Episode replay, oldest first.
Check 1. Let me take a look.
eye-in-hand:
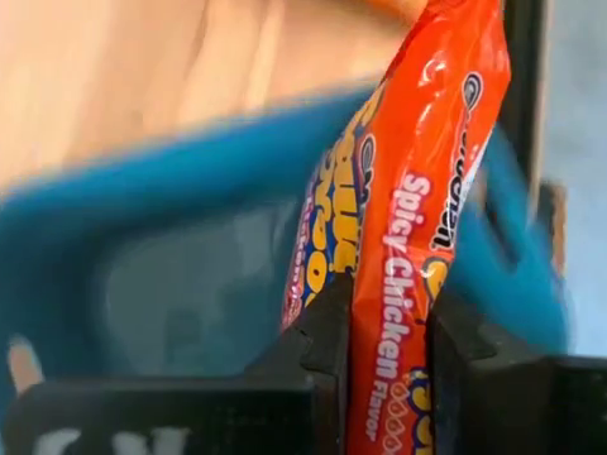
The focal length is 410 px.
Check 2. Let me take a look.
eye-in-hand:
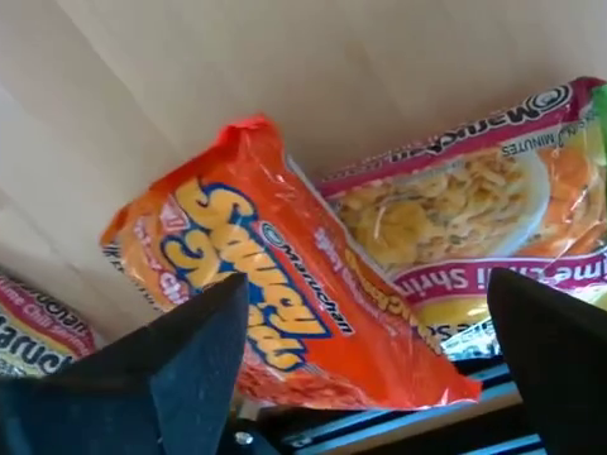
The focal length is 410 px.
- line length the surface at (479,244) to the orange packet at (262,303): 83 mm
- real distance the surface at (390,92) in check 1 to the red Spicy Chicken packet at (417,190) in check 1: 23 mm
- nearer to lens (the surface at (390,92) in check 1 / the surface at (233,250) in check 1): The surface at (390,92) in check 1
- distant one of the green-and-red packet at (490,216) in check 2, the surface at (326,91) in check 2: The surface at (326,91) in check 2
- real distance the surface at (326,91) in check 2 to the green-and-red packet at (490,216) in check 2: 79 mm
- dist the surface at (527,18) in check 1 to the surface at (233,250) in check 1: 243 mm
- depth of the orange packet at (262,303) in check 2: 156 mm
